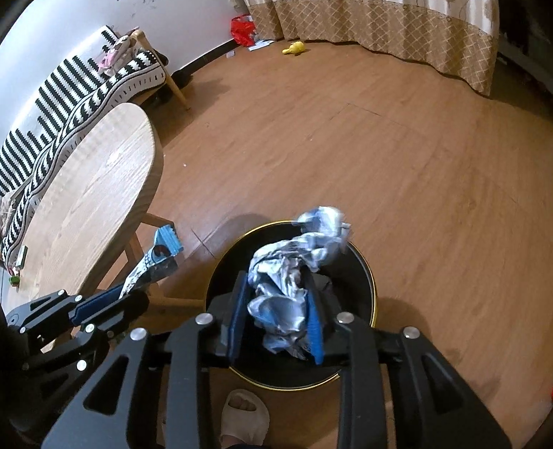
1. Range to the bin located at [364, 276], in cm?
Looks like 26.9 centimetres.
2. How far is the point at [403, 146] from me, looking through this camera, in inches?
Somewhere near 25.0 inches.
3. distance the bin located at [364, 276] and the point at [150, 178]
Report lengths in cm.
Just about 27.5 centimetres.
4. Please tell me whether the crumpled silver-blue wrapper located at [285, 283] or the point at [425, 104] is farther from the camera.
The point at [425, 104] is the farther one.
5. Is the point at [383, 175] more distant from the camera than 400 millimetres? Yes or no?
yes
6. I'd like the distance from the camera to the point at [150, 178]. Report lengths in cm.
I'd estimate 17.7 centimetres.
